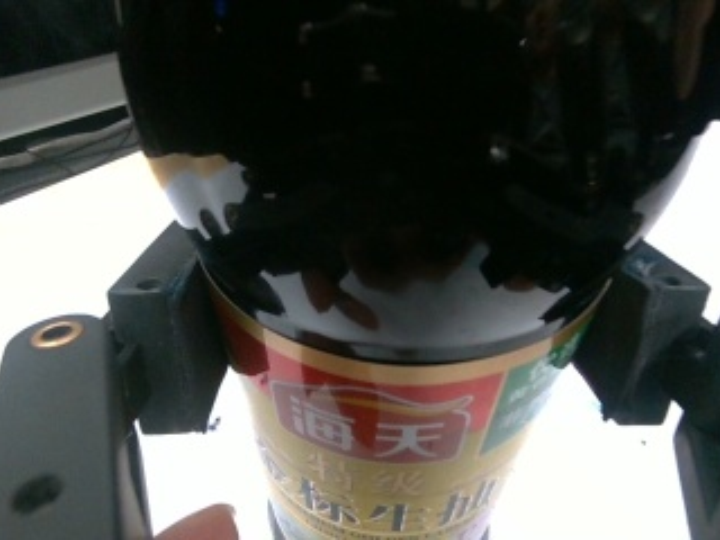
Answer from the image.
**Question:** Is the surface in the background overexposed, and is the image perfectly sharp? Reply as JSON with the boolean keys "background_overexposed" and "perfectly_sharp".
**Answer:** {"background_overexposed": true, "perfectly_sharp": false}

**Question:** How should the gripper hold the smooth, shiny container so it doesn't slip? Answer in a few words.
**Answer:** Firmly, keeping it upright

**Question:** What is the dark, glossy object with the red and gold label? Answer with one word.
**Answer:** Bottle

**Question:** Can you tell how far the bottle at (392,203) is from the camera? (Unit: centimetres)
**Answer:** 5.6 cm

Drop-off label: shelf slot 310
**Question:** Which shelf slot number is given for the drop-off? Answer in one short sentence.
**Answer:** The drop-off is shelf slot 310.

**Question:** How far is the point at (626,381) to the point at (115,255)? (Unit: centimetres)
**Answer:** 35.4 cm

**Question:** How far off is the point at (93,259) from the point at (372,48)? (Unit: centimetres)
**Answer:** 34.9 cm

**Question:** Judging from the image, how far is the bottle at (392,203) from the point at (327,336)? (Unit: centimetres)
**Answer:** 2.4 cm

